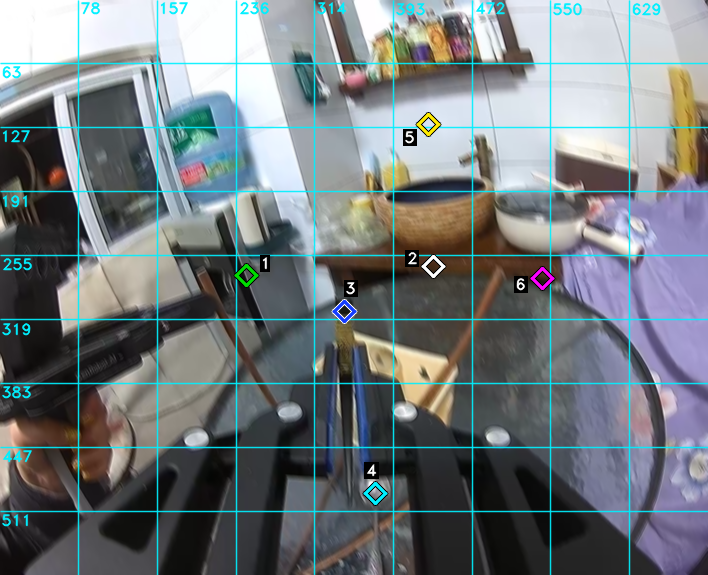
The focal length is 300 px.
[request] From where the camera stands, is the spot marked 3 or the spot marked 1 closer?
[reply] spot marked 3
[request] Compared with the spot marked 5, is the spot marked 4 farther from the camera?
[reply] No
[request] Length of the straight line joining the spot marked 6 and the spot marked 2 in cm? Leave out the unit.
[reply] 30.9
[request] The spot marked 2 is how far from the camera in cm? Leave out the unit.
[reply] 82.9
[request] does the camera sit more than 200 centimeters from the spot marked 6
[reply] No
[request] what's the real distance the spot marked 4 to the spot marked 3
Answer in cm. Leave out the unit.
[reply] 30.9
